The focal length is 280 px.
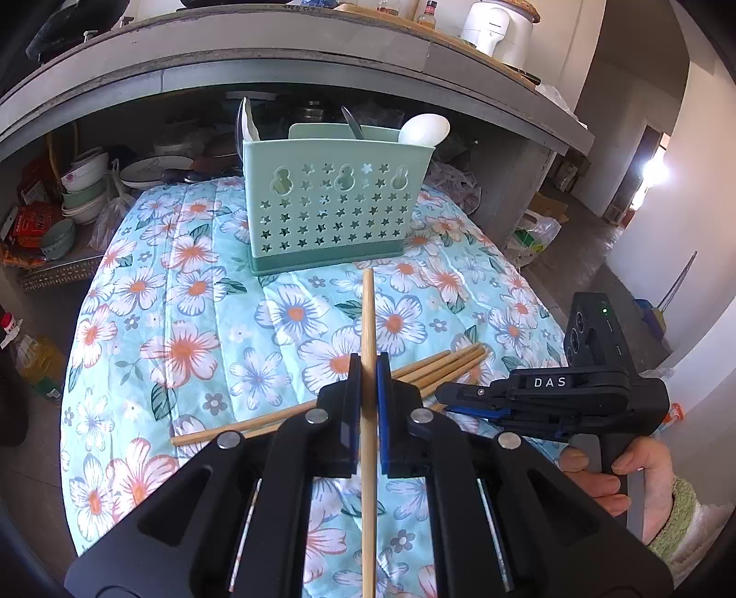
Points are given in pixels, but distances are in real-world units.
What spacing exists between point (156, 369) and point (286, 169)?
19.5cm

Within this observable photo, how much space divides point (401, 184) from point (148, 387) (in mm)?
294

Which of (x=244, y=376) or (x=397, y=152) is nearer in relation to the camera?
(x=244, y=376)

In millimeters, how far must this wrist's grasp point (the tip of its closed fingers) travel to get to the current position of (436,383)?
114

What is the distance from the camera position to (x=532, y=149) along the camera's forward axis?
1.837 ft

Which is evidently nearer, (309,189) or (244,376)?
(244,376)

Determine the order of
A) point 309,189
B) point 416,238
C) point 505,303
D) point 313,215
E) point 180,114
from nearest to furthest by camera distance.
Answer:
point 309,189
point 313,215
point 505,303
point 416,238
point 180,114

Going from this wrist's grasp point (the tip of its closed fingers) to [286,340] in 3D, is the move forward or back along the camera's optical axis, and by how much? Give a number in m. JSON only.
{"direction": "forward", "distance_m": 0.094}

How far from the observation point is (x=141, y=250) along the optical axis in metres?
0.247

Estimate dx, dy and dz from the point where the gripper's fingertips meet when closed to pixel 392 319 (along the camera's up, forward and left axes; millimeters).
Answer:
(10, 130, -21)

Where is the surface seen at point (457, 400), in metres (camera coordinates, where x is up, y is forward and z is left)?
(-0.082, 0.198, -0.067)

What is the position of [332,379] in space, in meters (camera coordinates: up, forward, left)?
(-0.066, 0.208, 0.029)

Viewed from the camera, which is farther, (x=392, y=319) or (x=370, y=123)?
(x=370, y=123)

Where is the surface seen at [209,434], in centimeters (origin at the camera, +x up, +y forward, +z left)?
(-9.6, 15.1, 10.9)

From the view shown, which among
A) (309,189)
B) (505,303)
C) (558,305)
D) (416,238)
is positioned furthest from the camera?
(558,305)

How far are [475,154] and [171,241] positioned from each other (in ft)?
2.503

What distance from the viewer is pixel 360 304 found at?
262 mm

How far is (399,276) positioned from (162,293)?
0.244 meters

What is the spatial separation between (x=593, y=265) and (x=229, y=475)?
2674 millimetres

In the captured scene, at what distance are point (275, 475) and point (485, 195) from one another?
0.813 m

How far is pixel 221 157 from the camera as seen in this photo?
0.498 meters

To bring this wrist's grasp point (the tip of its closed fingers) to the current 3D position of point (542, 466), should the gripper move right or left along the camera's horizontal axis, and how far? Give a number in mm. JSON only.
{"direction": "right", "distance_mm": 44}

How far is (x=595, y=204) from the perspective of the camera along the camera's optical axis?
3.343 meters

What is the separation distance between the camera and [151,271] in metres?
0.232

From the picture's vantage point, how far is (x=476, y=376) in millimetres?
238

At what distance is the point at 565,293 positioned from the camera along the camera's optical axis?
1.370m

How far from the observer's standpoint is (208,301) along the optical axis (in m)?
0.231
